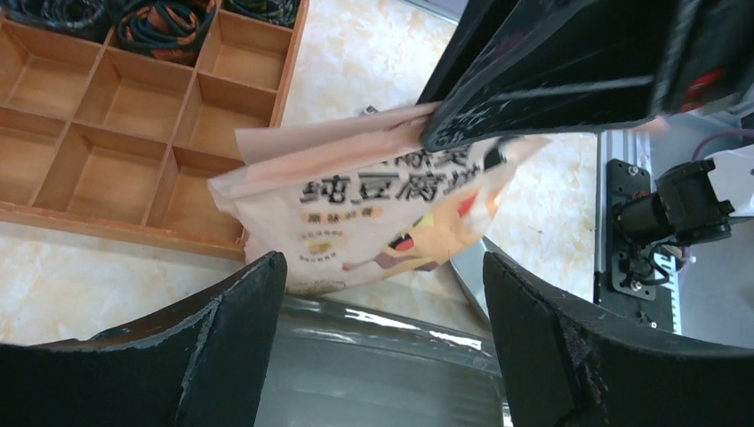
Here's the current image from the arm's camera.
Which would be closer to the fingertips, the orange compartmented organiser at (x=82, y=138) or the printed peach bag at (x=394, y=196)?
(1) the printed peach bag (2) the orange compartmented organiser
(1) the printed peach bag
